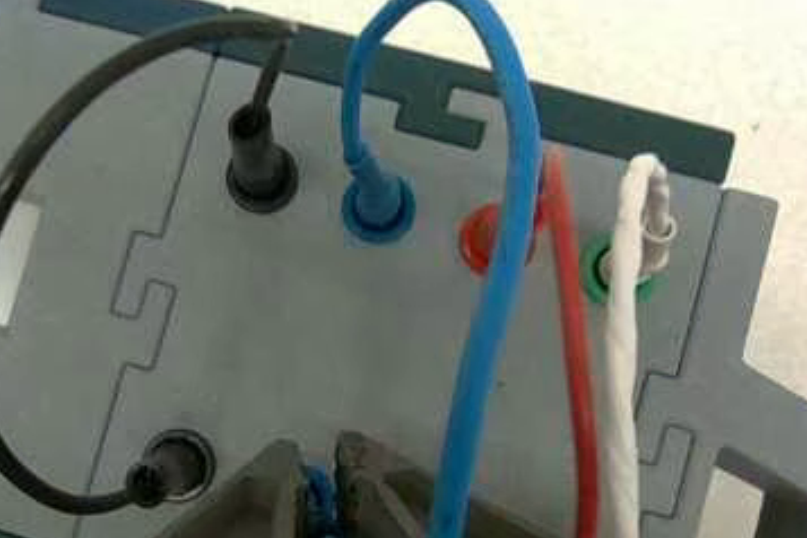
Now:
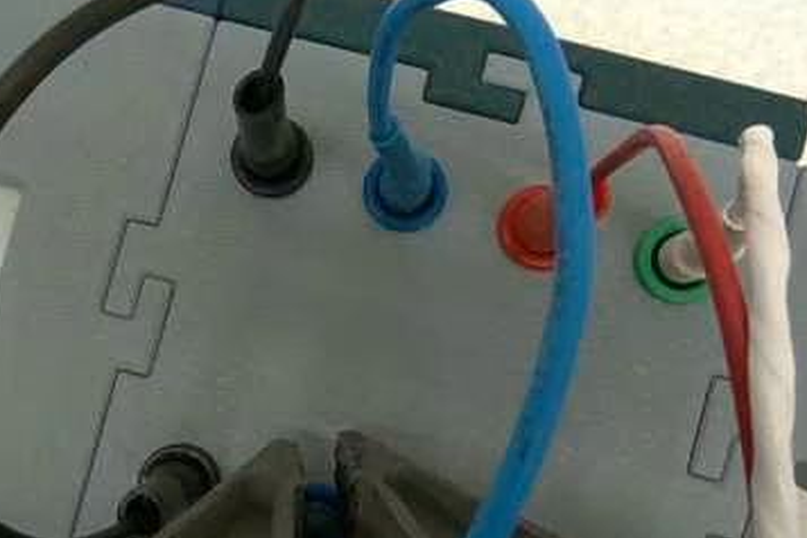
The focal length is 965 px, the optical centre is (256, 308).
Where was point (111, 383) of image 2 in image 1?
[119, 375]
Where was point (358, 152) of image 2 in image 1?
[335, 173]
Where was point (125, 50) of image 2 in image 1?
[133, 83]
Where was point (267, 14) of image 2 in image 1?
[258, 53]
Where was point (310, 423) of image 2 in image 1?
[294, 411]
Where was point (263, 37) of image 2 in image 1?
[253, 73]
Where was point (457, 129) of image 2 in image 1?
[423, 154]
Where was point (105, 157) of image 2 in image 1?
[115, 176]
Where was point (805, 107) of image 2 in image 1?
[728, 136]
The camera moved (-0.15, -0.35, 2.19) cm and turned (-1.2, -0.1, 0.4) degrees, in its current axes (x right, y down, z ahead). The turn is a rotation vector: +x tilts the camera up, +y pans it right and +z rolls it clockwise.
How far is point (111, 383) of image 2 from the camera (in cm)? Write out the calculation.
Same point in image 1: (119, 375)
Lens distortion: small
With the camera's turn undone = (119, 375) rotated by (1.2, 0.1, -0.4) degrees = (121, 356)
Parallax in y = 356 - 383 = -27 px
Pixels from centre = 356 - 308 = 48 px
Depth = (focal length * move down - pixels from centre * move ahead) / parallax = (965 * (-0.35) - 48 * 2.19) / (-27) = (-337.75 - 105.12) / (-27) = -442.87 / (-27) = 16.4 cm
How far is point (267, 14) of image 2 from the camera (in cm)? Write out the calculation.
Same point in image 1: (258, 53)
Lens distortion: small
With the camera's turn undone = (258, 53) rotated by (1.2, 0.1, -0.4) degrees = (258, 31)
Parallax in y = 31 - 14 = 17 px
Pixels from centre = 31 - 308 = -277 px
Depth = (focal length * move down - pixels from centre * move ahead) / parallax = (965 * (-0.35) - (-277) * 2.19) / 17 = (-337.75 - (-606.63)) / 17 = 268.88 / 17 = 15.8 cm
